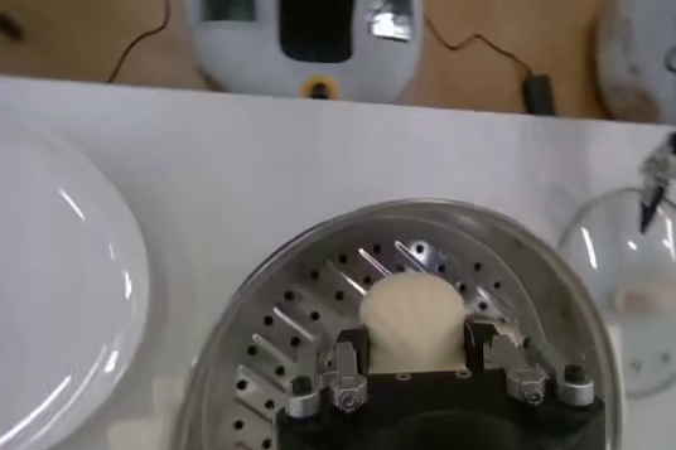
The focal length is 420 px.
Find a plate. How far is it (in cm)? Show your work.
Position in the image: (52, 315)
Opposite edges: (69, 144), (69, 434)
Size in pixels = 434 − 144 = 290 px
True size ≈ 25.9 cm
Distance from the camera = focal length × true size / size in pixels = 420 × 25.9 / 290 = 37.5 cm
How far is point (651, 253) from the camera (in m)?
0.579
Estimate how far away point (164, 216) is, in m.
0.413
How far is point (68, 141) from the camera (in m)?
0.381
